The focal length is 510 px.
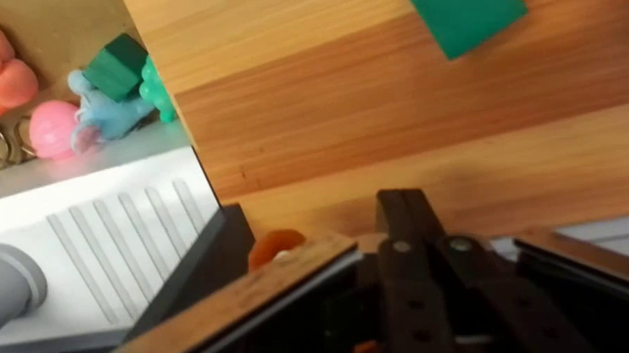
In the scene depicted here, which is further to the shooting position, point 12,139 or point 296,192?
point 12,139

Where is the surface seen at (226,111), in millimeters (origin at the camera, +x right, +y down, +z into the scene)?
(-41, -30, 237)

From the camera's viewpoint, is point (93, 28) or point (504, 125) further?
point (93, 28)

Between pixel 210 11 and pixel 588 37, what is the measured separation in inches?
5.89

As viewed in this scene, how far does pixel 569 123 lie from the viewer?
198 millimetres

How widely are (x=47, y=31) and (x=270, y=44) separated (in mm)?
215

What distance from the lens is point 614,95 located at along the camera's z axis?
0.190m

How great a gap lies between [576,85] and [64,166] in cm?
28.8

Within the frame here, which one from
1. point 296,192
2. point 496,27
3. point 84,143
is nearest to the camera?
point 496,27

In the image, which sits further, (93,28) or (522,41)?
(93,28)

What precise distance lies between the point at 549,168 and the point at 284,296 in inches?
5.82

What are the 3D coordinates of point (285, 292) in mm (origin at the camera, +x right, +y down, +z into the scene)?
(-6, 24, 106)

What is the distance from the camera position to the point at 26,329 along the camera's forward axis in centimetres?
34.3

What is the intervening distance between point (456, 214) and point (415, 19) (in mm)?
87

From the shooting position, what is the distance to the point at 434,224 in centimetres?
14.0

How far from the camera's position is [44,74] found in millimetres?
368

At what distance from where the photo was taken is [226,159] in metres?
0.248

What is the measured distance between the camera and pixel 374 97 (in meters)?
0.215

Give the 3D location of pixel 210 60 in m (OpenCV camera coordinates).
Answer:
(-0.046, -0.052, 0.228)

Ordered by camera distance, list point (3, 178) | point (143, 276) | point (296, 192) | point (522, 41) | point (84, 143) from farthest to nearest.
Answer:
point (3, 178)
point (84, 143)
point (143, 276)
point (296, 192)
point (522, 41)

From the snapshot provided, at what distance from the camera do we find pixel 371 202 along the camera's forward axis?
0.775 feet

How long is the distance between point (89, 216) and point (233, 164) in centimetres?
10.1

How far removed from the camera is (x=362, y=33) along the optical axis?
0.206 m
